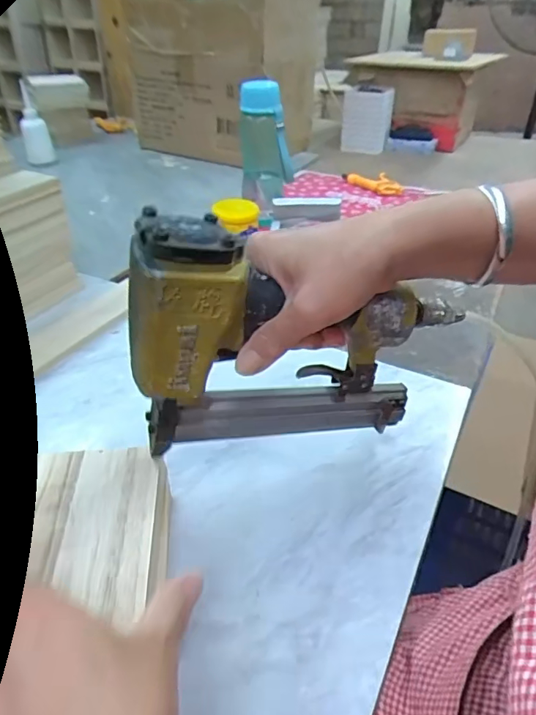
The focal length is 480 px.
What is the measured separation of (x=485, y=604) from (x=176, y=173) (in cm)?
107.3

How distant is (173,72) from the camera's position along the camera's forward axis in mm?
1132

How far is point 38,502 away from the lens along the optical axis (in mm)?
325

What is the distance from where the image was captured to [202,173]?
3.835ft

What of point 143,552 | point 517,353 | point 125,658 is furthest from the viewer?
point 517,353

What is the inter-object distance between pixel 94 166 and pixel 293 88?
1.699 ft

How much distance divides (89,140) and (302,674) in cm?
143.2

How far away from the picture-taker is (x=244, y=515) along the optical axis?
1.272 ft

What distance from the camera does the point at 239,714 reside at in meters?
0.282

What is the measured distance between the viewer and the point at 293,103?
122.7 cm

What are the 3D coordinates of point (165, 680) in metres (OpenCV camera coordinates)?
(-0.042, 0.132, 0.198)

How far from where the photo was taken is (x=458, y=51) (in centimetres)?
128.2

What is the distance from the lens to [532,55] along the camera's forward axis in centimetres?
220.6

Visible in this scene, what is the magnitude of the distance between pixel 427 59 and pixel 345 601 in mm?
1378

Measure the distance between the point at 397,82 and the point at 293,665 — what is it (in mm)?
1379

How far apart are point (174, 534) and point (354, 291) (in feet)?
0.776

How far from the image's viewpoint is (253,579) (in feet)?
1.138

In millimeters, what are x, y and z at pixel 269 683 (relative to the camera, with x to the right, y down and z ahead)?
(1, 199, 294)

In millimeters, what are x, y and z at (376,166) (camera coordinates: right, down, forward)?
(296, -519, 1316)

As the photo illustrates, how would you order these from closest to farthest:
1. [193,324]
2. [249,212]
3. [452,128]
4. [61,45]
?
[193,324]
[249,212]
[452,128]
[61,45]

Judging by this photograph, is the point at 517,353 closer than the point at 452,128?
Yes

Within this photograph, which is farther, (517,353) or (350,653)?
(517,353)

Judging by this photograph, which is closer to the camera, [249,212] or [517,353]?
[249,212]
